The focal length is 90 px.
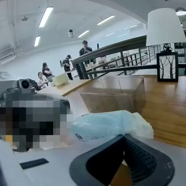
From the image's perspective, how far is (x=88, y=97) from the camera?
28.5cm

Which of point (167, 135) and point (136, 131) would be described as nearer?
point (136, 131)

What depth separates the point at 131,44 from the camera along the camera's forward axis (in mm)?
497

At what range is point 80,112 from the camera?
1.222ft

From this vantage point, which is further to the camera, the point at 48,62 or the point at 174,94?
the point at 48,62

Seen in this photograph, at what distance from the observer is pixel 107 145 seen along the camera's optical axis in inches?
3.17

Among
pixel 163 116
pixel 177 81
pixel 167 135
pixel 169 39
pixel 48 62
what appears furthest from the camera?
pixel 48 62

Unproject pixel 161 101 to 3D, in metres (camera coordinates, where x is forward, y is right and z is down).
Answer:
(0.218, 0.220, 0.029)

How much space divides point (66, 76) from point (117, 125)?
3.332 ft

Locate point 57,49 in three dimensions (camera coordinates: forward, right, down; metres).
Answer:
(4.763, -2.091, -2.380)

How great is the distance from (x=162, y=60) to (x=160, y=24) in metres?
0.167

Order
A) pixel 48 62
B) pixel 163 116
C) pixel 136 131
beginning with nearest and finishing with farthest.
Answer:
pixel 136 131 → pixel 163 116 → pixel 48 62

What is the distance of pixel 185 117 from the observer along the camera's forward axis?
127 mm

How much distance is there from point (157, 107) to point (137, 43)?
46.0 centimetres

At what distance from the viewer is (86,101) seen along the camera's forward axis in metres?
0.311

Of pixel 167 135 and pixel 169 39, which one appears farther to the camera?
pixel 169 39

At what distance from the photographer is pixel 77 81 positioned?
937 mm

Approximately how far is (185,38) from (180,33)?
0.094 feet

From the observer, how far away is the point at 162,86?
0.941ft

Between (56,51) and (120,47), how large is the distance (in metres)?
5.153

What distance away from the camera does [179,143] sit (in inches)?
3.68

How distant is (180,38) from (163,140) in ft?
1.237

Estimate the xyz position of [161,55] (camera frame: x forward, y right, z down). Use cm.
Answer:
(28.6, 29.7, -18.3)
